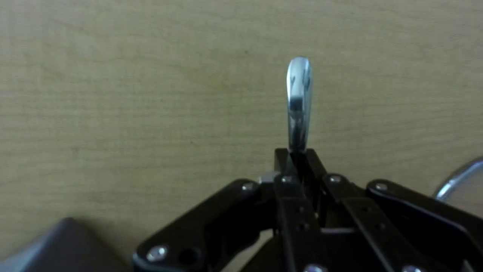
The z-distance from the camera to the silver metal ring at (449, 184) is 26.9 cm.
